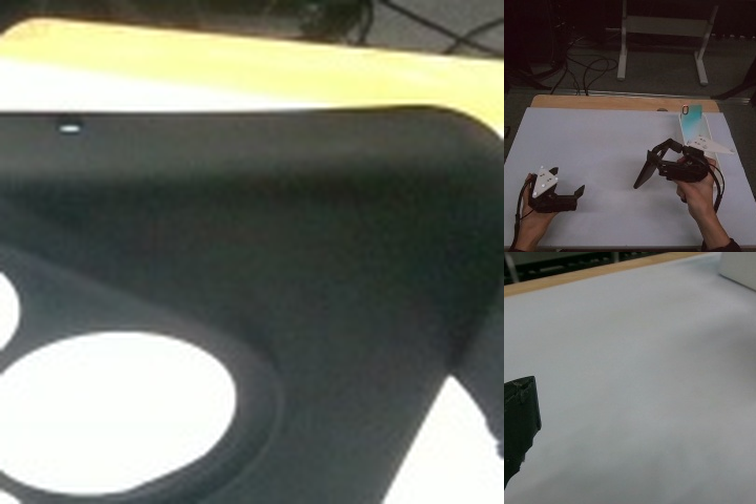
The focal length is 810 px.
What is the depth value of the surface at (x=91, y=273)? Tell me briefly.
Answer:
Estimated at 7.6 cm.
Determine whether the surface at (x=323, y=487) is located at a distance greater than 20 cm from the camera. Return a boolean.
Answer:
false
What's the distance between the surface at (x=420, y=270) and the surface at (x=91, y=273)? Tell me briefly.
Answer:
Around 3.3 cm.
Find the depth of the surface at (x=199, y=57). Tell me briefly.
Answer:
58.5 cm or so.
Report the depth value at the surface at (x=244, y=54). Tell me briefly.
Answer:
58.1 cm from the camera.
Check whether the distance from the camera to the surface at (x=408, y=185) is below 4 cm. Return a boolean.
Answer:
false
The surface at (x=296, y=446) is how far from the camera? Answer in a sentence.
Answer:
That's 9.5 cm.
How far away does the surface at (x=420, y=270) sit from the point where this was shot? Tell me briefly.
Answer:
Depth: 8.7 cm.
